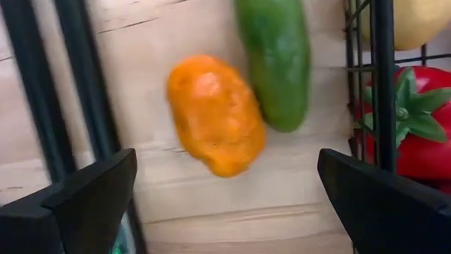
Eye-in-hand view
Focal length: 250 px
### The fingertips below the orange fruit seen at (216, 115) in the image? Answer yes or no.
Yes.

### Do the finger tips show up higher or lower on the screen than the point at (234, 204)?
In the image, the finger tips appear higher than the point at (234, 204).

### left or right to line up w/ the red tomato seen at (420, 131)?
For the red tomato seen at (420, 131), it's right.

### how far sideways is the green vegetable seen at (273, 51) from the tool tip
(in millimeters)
32 millimeters right, approximately.

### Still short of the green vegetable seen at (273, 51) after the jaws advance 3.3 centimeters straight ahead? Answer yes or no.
yes

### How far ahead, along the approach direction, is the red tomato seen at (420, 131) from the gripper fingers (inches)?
That'd be 1.4 inches.

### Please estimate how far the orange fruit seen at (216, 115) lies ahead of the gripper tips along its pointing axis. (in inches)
The orange fruit seen at (216, 115) is 2.2 inches ahead.

